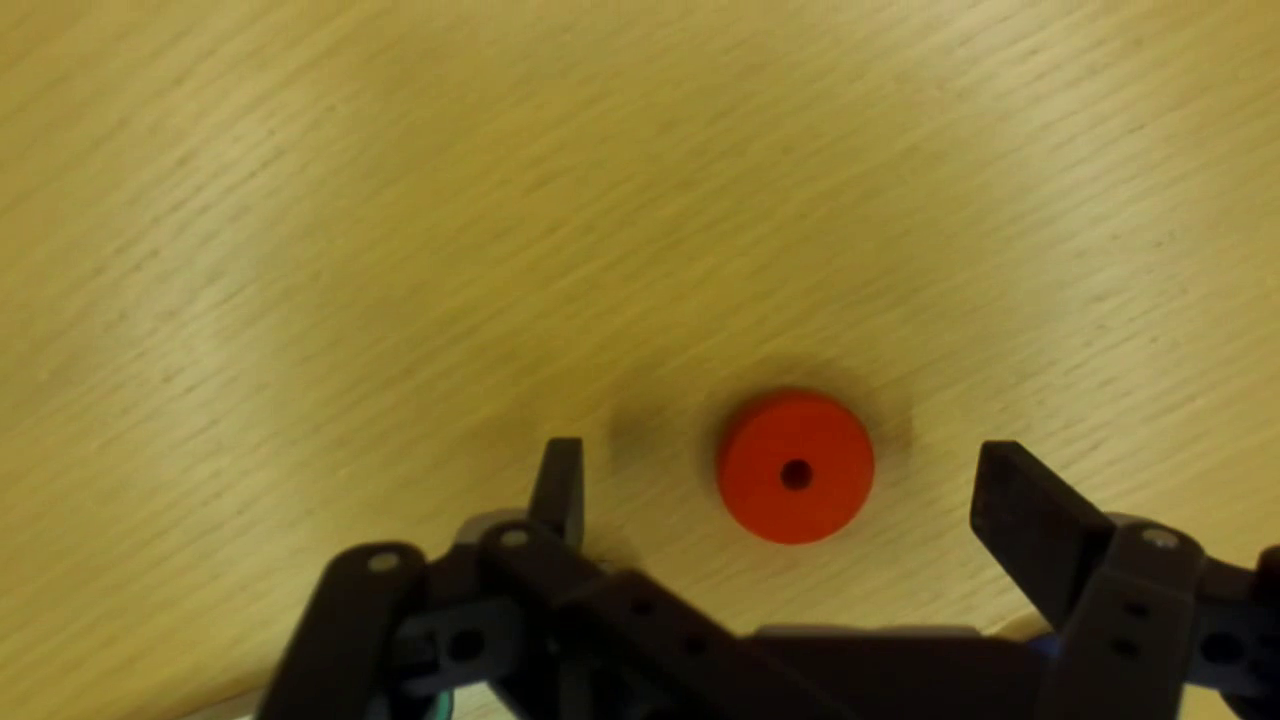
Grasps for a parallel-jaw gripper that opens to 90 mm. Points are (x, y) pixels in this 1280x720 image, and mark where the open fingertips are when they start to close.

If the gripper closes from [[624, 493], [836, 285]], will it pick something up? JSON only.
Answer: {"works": false, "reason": "slips"}

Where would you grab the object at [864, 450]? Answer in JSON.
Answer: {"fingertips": [[687, 522], [903, 402]]}

